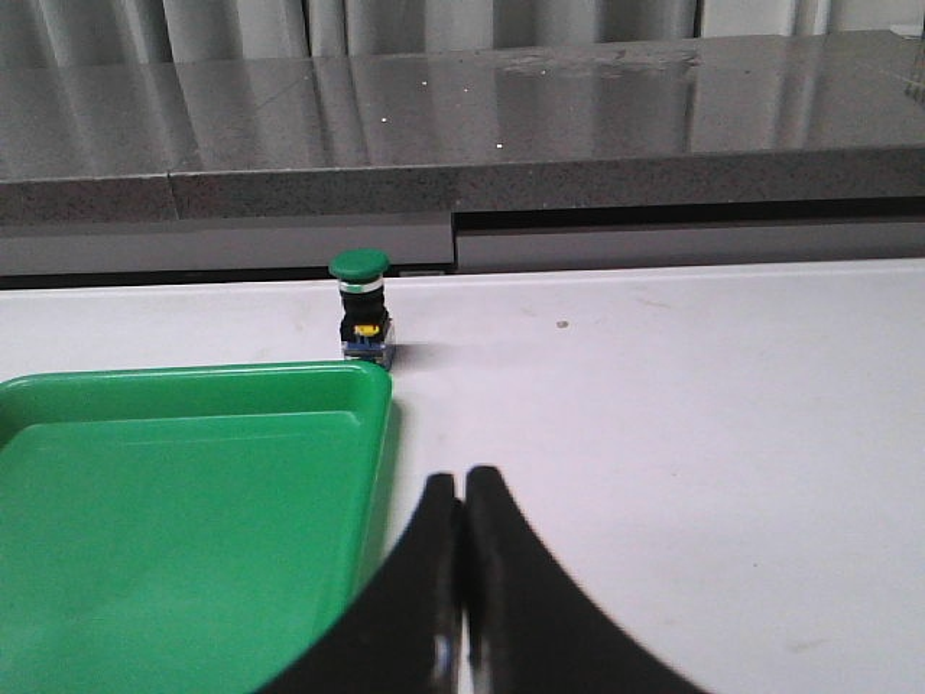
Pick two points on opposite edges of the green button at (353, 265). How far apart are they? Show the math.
Physical span ≈ 3.7 cm
Opposite edges: (330, 265), (388, 265)
Apparent span = 388 - 330 = 58 px
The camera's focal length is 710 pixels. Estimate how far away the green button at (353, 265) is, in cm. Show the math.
Depth = focal length * physical span / apparent span = 710 * 3.7 / 58 = 45.3 cm
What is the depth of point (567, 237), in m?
0.60
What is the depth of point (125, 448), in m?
0.42
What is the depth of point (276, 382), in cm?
43.7
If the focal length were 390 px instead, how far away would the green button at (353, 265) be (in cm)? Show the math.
Depth = focal length * physical span / apparent span = 390 * 3.7 / 58 = 24.9 cm
